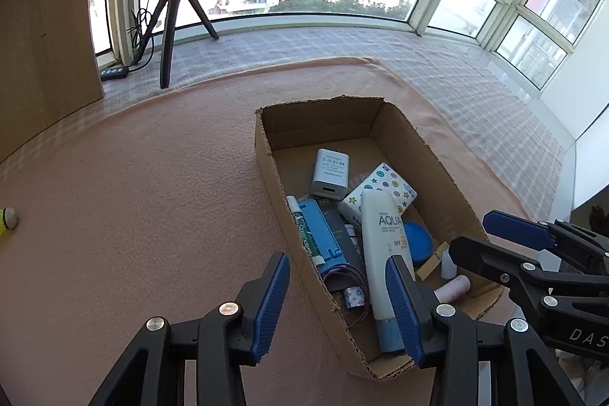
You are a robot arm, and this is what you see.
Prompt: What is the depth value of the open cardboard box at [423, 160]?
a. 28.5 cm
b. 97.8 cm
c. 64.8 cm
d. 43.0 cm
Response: a. 28.5 cm

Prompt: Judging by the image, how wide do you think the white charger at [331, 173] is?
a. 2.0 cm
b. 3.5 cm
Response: b. 3.5 cm

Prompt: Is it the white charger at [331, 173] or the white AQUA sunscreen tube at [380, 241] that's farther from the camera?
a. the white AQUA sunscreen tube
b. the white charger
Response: b. the white charger

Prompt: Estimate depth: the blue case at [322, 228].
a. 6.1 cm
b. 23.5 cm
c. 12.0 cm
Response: b. 23.5 cm

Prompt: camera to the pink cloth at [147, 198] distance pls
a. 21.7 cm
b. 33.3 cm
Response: a. 21.7 cm

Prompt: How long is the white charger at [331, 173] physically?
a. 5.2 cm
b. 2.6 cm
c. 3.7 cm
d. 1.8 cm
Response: a. 5.2 cm

